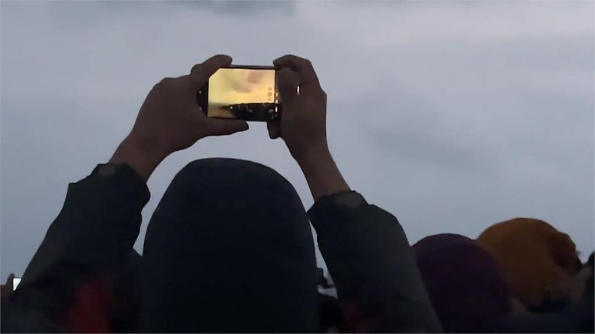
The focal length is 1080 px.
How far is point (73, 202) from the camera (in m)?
2.079
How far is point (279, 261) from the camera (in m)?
1.951
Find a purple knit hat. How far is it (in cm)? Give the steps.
Location: (462, 283)
Edges: (429, 236), (495, 330)
Span in the image = √((495 - 429)² + (330 - 236)²) = 115 px
Real span ≈ 23.4 cm
Distance = focal length · real span / span in the image = 1080 · 23.4 / 115 = 219.8 cm
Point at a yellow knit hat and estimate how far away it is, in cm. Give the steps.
Location: (533, 260)
Edges: (493, 225), (567, 290)
Span in the image = √((567 - 493)² + (290 - 225)²) = 98 px
Real span ≈ 21.5 cm
Distance = focal length · real span / span in the image = 1080 · 21.5 / 98 = 236.9 cm
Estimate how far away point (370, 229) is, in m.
2.049
